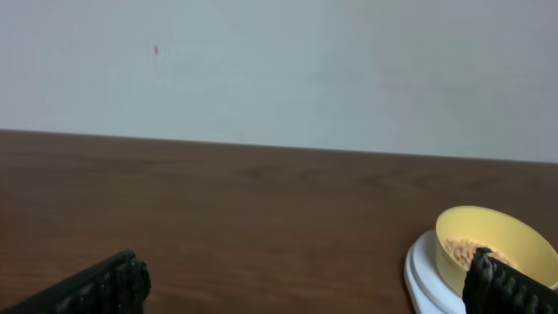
Q1. Can you tell how far the white scale at (437, 302) is from the camera? Report lengths in inches. A rough figure will do.
A1. About 13 inches.

Q2. Before grasping the white scale at (437, 302), what lateral and vertical alignment move is needed? Report lengths in inches. A rough figure will do.
A2. Right: 5 inches; down: 8 inches.

Q3. Gripper needs to go left or right to reach the round pale yellow bowl at (479, 224)?
A3. Right.

Q4. How far must the end effector move forward until its tips are level with the round pale yellow bowl at (479, 224)? Report lengths in inches. A rough figure will do.
A4. About 10 inches.

